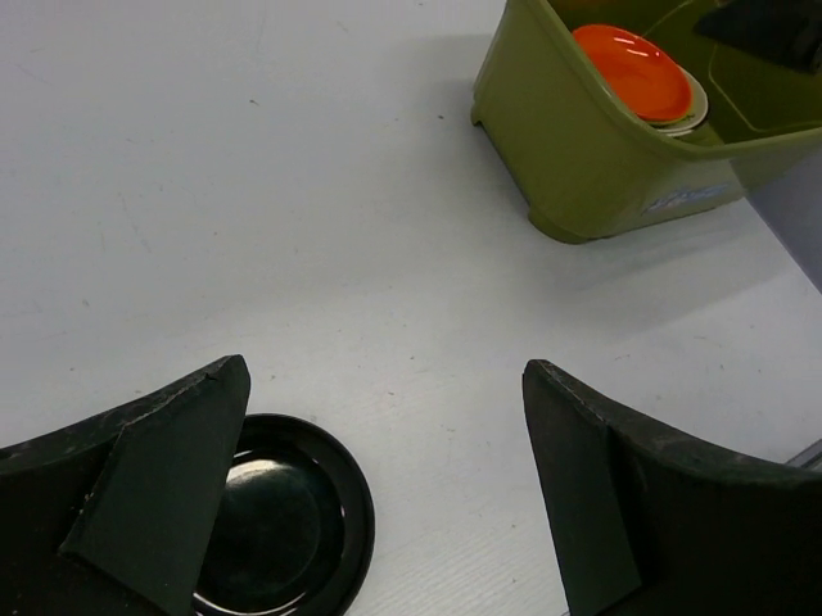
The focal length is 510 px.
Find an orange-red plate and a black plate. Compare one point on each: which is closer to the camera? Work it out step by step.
Orange-red plate: pixel (629, 71), depth: about 55.5 cm
Black plate: pixel (276, 526), depth: about 33.7 cm
Depths: 33.7 < 55.5
Closer: black plate
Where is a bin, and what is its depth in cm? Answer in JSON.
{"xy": [604, 154], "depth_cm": 42.4}
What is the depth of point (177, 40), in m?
0.52
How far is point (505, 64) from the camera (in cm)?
49.6
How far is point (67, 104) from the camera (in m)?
0.45
